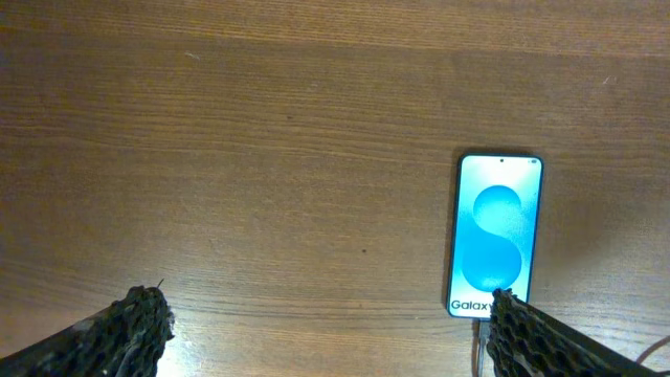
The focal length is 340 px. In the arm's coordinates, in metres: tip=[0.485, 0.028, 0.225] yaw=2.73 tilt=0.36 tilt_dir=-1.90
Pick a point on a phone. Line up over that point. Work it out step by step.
Phone: pixel (496, 208)
Going straight down, the gripper lands at: (342, 201)
Offset right in the image ≈ 0.144 m
Offset up in the image ≈ -0.004 m
Image right, in the arm's axes = (cos(yaw), sin(yaw)) = (cos(2.73), sin(2.73)) = (-0.916, 0.400)
Image up, in the arm's axes = (-sin(yaw), cos(yaw)) = (-0.400, -0.916)
Move = offset right × image right + offset up × image up = 0.144 × (-0.916, 0.400) + (-0.004) × (-0.400, -0.916) = (-0.130, 0.061) m
New position = tip + move = (0.485, 0.028) + (-0.130, 0.061) = (0.355, 0.089) m
Length of the move = √((-0.130)² + 0.061²) = 0.144 m
Lined up before the move (within 0.02 m)? 0.144 ≥ 0.02, so no
